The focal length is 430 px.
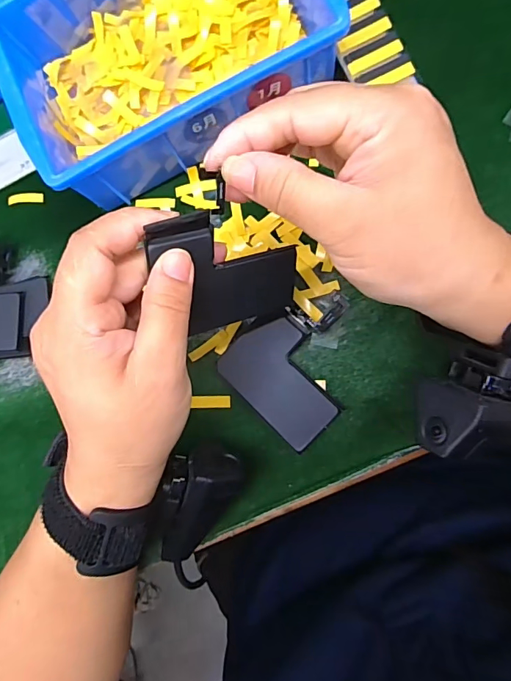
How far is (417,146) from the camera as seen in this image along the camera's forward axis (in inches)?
5.61

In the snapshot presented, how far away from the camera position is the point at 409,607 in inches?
9.47

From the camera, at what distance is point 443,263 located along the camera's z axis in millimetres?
152

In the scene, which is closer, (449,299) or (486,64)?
(449,299)

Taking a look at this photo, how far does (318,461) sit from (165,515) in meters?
0.10

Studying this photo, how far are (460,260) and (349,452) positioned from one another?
0.15 m

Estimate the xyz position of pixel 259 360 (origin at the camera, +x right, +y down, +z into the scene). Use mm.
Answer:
(2, 12, 264)

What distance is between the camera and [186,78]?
28.4cm

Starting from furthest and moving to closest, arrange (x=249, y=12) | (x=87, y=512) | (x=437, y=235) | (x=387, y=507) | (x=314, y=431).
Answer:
(x=387, y=507)
(x=249, y=12)
(x=314, y=431)
(x=87, y=512)
(x=437, y=235)

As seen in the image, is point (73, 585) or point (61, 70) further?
point (61, 70)

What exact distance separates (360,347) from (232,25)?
0.736ft

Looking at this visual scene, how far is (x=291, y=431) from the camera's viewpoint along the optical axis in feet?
0.85

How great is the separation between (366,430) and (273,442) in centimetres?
5.8

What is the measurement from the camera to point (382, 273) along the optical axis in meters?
0.16

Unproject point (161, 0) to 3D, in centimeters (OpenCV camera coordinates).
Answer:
(-6.4, -22.9, 29.0)

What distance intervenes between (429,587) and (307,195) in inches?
8.99

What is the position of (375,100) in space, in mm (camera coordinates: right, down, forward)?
(40, -79, 143)

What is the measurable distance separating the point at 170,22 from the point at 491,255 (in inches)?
10.12

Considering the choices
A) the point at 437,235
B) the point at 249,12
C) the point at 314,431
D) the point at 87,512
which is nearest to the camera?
the point at 437,235

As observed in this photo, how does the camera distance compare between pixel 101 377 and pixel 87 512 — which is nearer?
pixel 101 377

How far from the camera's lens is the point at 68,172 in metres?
0.25

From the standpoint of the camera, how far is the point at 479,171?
0.894 feet

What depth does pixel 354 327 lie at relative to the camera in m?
0.27
